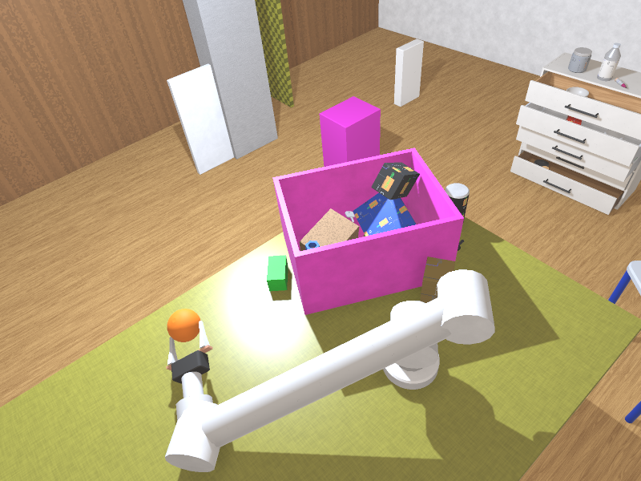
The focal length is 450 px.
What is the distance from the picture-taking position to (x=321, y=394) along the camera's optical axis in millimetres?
858

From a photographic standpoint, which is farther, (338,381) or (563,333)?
(563,333)

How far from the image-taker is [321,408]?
98.3cm

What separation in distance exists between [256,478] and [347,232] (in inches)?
23.92

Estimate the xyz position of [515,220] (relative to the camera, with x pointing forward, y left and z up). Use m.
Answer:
(2.530, -1.088, 0.114)

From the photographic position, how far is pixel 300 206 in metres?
1.284

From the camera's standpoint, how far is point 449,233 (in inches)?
42.24

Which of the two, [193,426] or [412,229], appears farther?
[412,229]

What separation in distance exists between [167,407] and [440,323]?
62.8cm

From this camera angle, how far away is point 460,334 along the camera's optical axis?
2.758 ft

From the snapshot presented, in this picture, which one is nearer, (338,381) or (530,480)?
(338,381)

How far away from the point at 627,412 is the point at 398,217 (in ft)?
4.361

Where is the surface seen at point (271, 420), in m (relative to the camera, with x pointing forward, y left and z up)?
(0.869, 0.094, -0.345)

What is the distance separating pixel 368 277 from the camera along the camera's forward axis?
1.115 meters

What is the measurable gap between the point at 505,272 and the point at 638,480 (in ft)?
3.456

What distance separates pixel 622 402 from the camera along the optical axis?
1.782 metres

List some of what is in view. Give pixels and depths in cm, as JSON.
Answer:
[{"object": "block", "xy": [277, 272], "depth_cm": 120.2}, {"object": "box", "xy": [395, 180], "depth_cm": 113.3}]

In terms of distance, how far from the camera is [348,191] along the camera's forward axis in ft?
4.223
